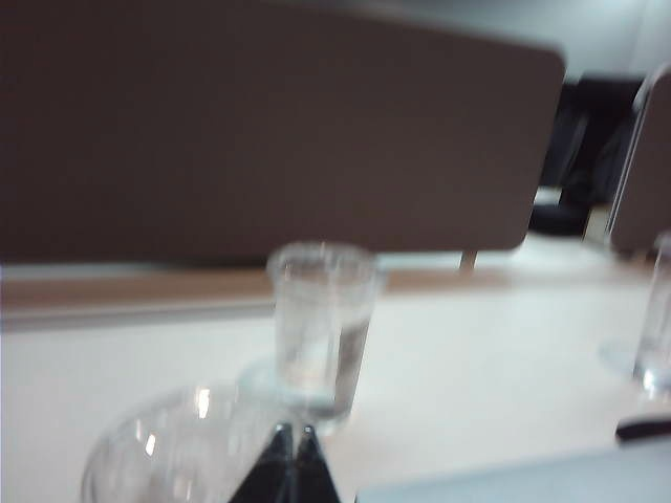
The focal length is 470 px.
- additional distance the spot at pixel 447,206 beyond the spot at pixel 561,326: 10.7 centimetres
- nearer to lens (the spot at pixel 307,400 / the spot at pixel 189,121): the spot at pixel 307,400
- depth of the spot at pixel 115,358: 45.2 centimetres
